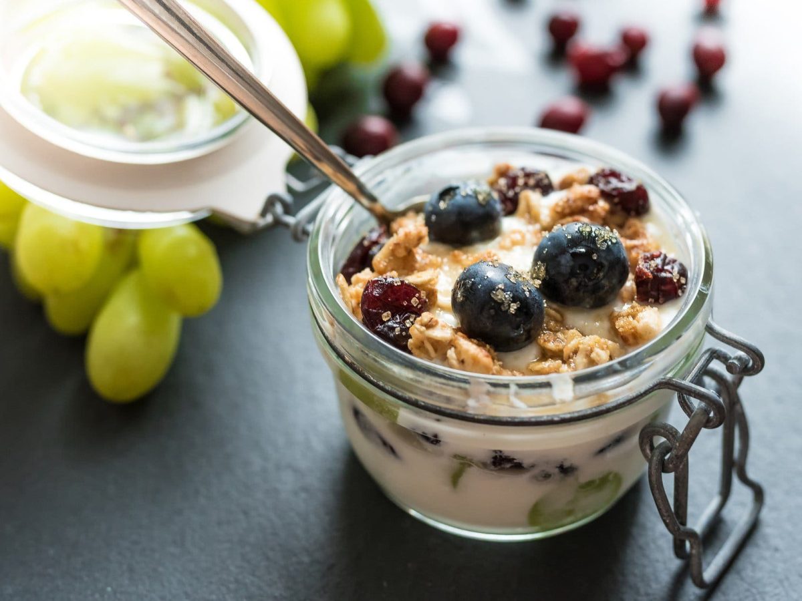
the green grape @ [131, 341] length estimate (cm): 2.8
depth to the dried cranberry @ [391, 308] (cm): 23.8
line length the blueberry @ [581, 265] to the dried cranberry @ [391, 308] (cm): 3.6
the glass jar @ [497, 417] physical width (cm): 7.8
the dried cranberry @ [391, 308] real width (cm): 1.2
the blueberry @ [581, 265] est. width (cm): 1.8
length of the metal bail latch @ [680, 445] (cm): 4.9
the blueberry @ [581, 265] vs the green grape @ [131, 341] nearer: blueberry
